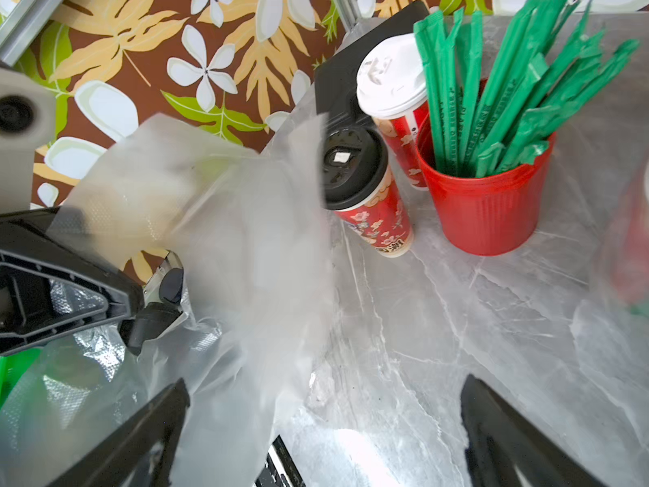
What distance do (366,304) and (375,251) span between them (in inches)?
3.00

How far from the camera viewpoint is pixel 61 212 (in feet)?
0.51

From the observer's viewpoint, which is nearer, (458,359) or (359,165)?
(359,165)

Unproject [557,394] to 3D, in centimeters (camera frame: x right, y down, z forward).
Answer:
(22.0, 13.3, 26.6)

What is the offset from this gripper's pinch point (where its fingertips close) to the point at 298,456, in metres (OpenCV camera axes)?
(-0.033, 0.211, 0.264)

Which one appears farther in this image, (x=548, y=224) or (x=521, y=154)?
(x=548, y=224)

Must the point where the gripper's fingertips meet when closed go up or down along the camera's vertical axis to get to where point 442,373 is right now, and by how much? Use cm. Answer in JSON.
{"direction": "down", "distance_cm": 8.8}

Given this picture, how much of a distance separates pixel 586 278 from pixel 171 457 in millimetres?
377

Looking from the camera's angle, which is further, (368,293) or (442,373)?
(368,293)

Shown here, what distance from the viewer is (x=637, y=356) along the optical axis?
250 millimetres

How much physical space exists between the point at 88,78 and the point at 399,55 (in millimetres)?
539

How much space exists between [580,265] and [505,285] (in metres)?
0.07

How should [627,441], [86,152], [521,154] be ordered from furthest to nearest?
[86,152]
[627,441]
[521,154]

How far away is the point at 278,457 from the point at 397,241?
31.7cm

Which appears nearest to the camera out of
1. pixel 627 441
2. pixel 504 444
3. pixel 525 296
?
pixel 504 444

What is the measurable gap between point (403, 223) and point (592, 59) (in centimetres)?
20.5

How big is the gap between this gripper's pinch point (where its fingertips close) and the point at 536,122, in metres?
0.20

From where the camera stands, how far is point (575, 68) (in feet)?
0.57

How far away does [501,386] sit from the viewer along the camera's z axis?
287 millimetres

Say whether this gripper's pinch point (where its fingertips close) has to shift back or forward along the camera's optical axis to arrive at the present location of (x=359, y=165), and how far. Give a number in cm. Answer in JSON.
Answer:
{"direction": "forward", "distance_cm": 15.4}

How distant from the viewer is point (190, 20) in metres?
0.53

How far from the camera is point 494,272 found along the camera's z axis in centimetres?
32.9

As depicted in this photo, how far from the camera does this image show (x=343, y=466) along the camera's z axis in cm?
32.9

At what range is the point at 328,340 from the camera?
1.312ft

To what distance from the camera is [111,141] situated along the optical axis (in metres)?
0.53

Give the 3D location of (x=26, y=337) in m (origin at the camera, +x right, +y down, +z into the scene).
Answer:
(-0.164, 0.048, 0.145)

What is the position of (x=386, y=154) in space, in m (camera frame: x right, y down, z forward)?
(0.059, -0.079, 0.262)
